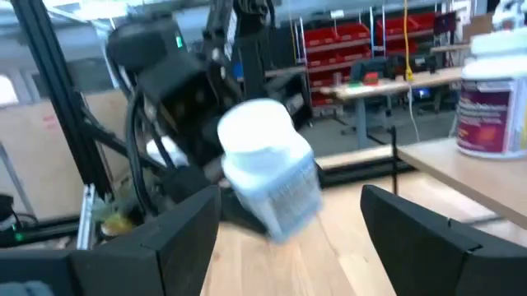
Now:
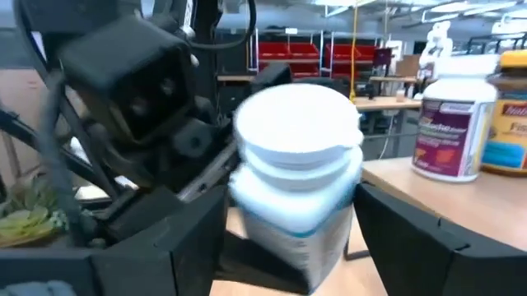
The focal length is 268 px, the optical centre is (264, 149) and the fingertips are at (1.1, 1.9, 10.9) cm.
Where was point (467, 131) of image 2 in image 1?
[508, 107]
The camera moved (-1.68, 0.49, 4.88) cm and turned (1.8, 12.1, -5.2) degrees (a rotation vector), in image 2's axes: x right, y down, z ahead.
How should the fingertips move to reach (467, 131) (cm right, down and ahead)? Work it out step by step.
In image 1: (508, 107)
Lens distortion: small
Corrected for the turn = (508, 107) rotated by (-1.8, -12.1, 5.2) degrees = (422, 138)
Shift in x = 422 - 467 = -45 px
Pixels from centre = 422 - 264 = 158 px
Depth = (focal length × move right - pixels from centre × move ahead) / shift = (268 × (-1.68) - 158 × 4.88) / (-45) = (-450.24 - 771.04) / (-45) = -1221.28 / (-45) = 27.1 cm
Right of the camera ≈ 20.8 cm
Down from the camera ≈ -1.9 cm
From the fingertips = (right, down, depth) - fingertips = (20.8, -1.9, 27.1) - (1.1, 1.9, 10.9) = (19.7, -3.8, 16.2) cm
If I closed now, would that point be between the fingertips? no
